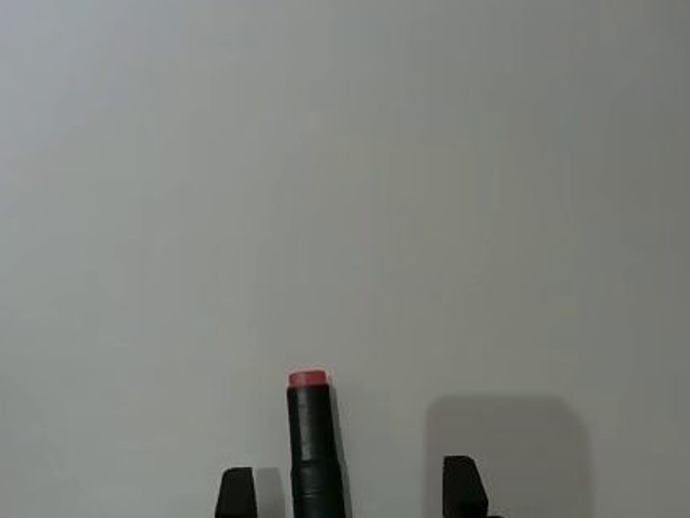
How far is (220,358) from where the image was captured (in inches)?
8.97

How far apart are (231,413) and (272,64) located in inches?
5.75

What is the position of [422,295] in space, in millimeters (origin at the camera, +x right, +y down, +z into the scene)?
(29, 14, 240)

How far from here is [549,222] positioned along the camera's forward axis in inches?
10.00

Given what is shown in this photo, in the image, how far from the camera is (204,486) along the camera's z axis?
211 millimetres

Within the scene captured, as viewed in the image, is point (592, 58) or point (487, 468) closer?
point (487, 468)

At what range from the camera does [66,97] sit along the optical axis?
0.263 m

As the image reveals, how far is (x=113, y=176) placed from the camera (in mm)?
251

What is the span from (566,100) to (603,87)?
19 millimetres

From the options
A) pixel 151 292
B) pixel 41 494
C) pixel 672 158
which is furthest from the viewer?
pixel 672 158

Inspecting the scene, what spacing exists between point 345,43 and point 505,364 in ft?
0.495

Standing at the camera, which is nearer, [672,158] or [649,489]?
[649,489]

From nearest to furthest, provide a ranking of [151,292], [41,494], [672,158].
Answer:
[41,494]
[151,292]
[672,158]

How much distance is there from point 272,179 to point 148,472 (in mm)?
118

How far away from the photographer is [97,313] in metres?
0.231

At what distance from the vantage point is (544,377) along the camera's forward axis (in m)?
0.231

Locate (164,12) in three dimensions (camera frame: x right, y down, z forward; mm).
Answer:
(-78, -106, 282)

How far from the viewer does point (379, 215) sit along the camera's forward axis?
0.252m

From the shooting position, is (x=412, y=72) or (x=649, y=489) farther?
(x=412, y=72)

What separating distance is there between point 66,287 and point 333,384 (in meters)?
0.104

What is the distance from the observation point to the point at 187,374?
0.225 metres

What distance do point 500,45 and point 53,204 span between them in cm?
19.6

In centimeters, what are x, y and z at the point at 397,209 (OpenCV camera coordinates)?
(2.0, -1.9, 25.3)
